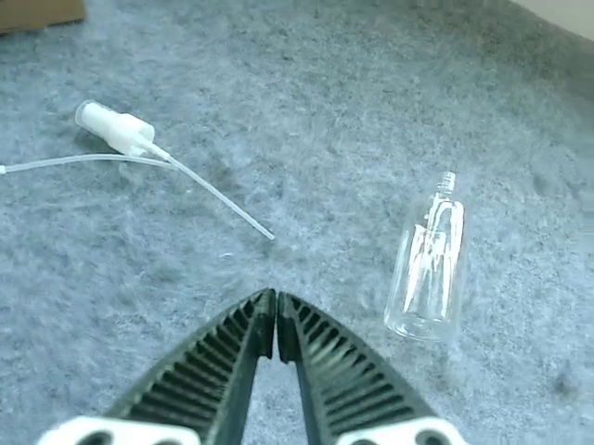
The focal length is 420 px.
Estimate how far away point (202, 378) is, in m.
0.091
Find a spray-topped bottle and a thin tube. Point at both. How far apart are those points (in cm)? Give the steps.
Spray-topped bottle: pixel (423, 308), depth ~ 26.5 cm
Thin tube: pixel (174, 161), depth ~ 26.1 cm
Difference across the image ~ 18.2 cm
Depth difference = 26.5 - 26.1 = 0.4 cm
Total distance = sqrt(difference across the image**2 + depth difference**2) = sqrt(18.2**2 + 0.4**2) = 18.2 cm
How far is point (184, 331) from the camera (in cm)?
22.4
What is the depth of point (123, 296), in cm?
22.4
